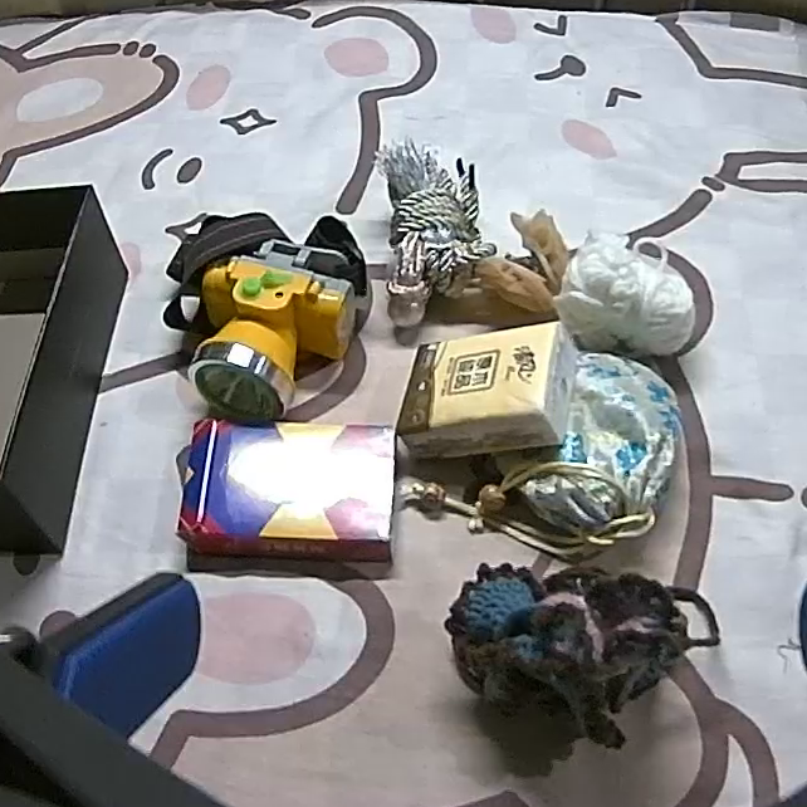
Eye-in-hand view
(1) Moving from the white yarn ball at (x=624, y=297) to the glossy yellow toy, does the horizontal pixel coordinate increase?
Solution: no
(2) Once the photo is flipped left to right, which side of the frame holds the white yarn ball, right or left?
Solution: left
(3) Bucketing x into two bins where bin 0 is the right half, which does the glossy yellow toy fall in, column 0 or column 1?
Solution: column 1
